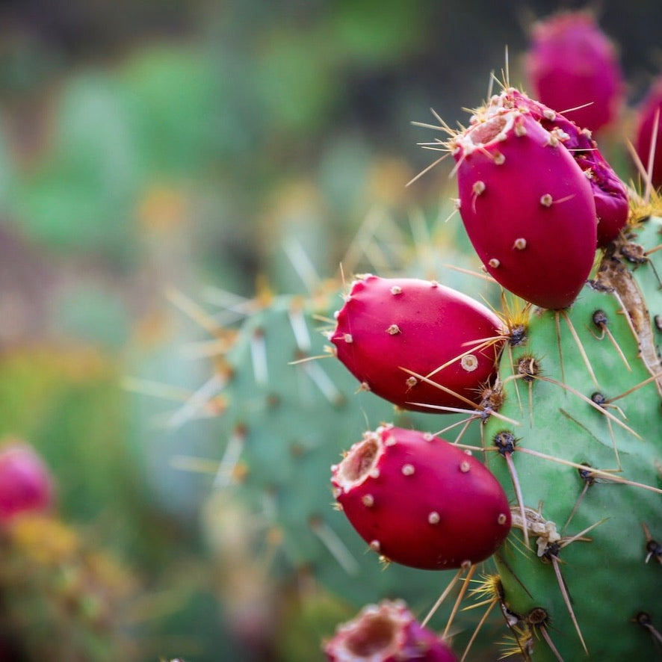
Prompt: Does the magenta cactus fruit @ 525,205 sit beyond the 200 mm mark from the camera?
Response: Yes.

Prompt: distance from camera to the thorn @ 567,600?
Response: Roughly 376 mm.

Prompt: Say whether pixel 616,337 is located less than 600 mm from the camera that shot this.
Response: Yes.

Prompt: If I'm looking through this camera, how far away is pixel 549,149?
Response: Looks like 351 mm.

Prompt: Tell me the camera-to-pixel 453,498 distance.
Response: Roughly 352 mm.

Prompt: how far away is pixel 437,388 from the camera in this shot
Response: It's roughly 387 mm from the lens.

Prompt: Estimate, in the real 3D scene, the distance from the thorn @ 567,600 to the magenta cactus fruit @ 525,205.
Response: I get 119 mm.

